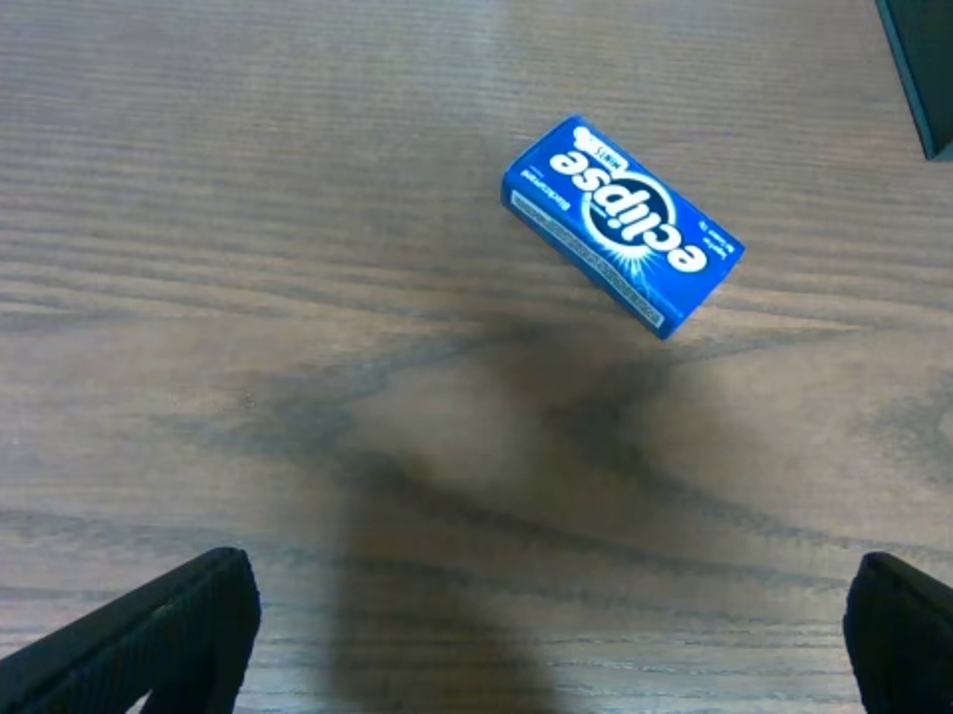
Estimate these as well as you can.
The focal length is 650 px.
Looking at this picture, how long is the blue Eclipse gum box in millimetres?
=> 76 millimeters
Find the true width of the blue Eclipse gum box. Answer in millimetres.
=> 39 millimeters
